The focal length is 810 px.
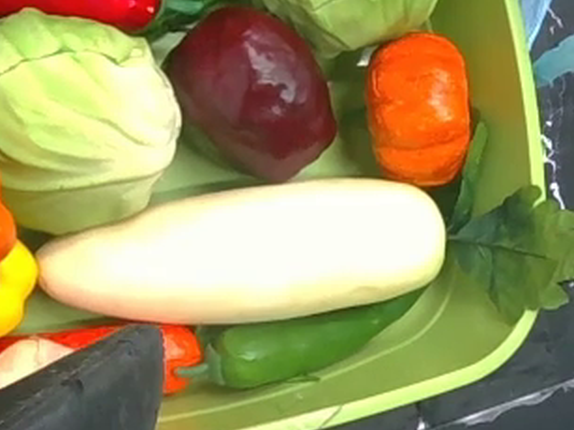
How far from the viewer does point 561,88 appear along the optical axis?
0.508 m

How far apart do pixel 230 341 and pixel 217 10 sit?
156 mm

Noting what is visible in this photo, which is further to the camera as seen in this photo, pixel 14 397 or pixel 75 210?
pixel 75 210

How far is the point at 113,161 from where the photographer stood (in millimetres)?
345

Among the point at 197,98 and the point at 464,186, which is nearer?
the point at 197,98

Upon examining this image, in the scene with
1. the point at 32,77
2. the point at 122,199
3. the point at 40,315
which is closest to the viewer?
the point at 32,77

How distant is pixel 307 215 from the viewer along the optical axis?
392mm

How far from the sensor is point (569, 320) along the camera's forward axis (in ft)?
1.633

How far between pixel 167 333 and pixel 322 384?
0.080 m

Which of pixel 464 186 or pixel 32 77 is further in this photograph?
pixel 464 186

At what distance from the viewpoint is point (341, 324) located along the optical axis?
1.371 feet

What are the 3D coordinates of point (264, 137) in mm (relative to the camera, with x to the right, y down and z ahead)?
(-9, -36, 386)

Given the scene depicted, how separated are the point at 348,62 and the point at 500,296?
0.484ft

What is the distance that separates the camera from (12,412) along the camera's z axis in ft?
0.342

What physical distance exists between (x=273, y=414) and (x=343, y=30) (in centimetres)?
18.2

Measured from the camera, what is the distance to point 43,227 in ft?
1.208

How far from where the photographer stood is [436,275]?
0.454 m

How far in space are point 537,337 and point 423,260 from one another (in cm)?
13.1

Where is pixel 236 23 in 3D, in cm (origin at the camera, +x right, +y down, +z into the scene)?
(-2.1, -8.7, 38.0)

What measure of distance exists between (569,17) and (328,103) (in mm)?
210

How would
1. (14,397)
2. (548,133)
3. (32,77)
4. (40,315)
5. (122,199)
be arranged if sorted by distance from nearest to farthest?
1. (14,397)
2. (32,77)
3. (122,199)
4. (40,315)
5. (548,133)

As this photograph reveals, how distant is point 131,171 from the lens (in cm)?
35.3

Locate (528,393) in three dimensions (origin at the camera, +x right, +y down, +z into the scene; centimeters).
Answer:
(15.1, 11.2, 48.5)
